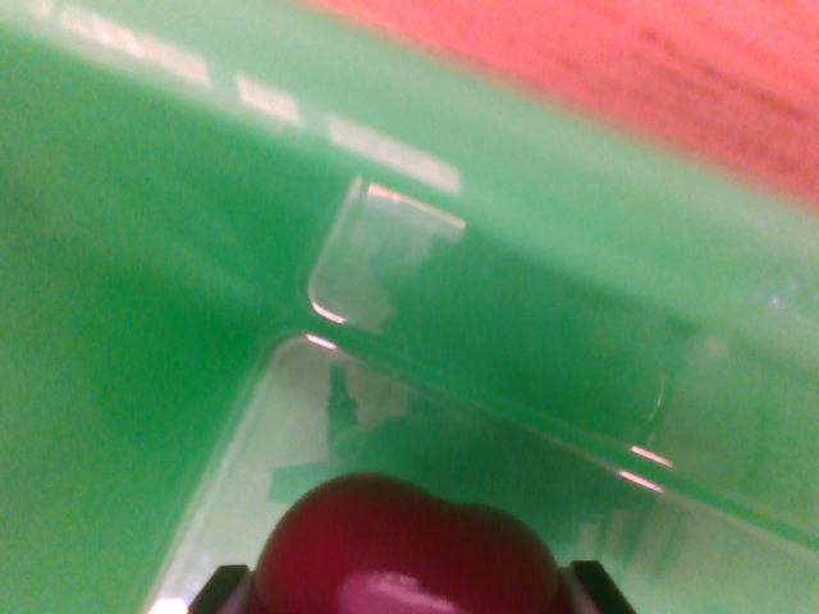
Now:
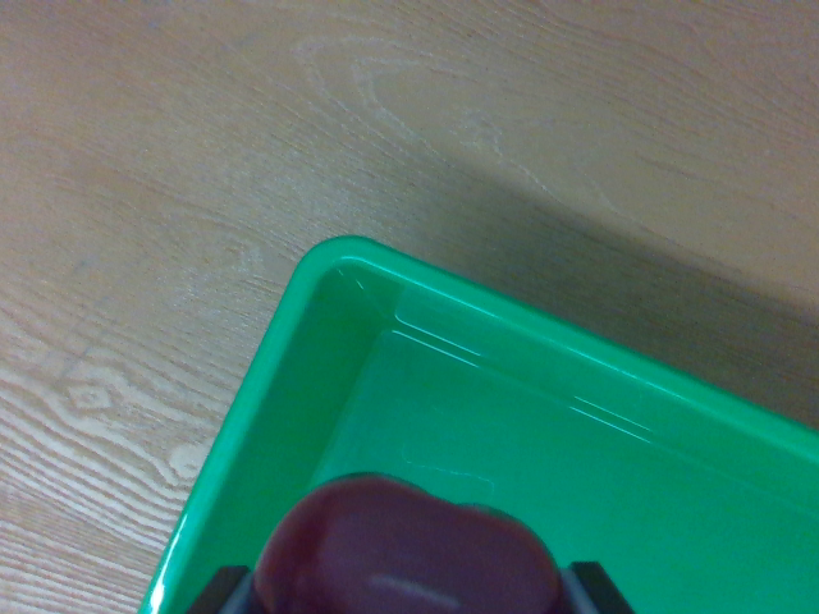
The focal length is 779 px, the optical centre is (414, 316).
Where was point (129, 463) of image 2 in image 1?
out of view
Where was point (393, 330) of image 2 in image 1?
[306, 335]
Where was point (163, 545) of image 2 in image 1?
out of view
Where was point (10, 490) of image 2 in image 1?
out of view
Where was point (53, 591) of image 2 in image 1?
out of view
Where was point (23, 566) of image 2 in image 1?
out of view
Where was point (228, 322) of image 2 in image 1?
out of view
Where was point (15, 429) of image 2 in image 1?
out of view
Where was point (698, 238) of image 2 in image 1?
out of view
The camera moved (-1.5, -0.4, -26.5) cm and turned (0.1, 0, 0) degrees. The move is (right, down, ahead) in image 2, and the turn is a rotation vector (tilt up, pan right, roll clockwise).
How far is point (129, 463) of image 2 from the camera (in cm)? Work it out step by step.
In image 1: out of view, so can't triangulate
Estimated depth ~ 47.4 cm
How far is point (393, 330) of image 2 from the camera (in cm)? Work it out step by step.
In image 1: (306, 335)
Lens distortion: small
Corrected for the turn = (306, 335) rotated by (-0.1, 0, 0) degrees = (306, 336)
Disparity in x = 306 - 393 = -87 px
Pixels from centre = 306 - 414 = -108 px
Depth = (focal length * move right - pixels from centre * move ahead) / disparity = (779 * (-1.5) - (-108) * (-26.5)) / (-87) = (-1168.5 - 2862) / (-87) = -4030.5 / (-87) = 46.3 cm
